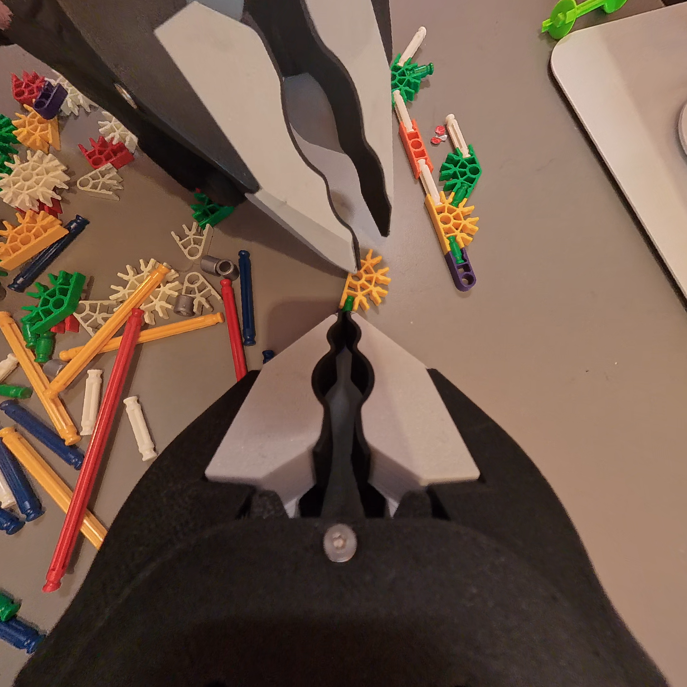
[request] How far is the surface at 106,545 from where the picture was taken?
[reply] About 52 mm.
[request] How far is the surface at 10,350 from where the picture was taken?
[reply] About 159 mm.
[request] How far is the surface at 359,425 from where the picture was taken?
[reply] About 76 mm.
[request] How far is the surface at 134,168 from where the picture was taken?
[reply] About 183 mm.
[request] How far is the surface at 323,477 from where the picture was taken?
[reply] About 140 mm.
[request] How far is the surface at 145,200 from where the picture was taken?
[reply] About 178 mm.
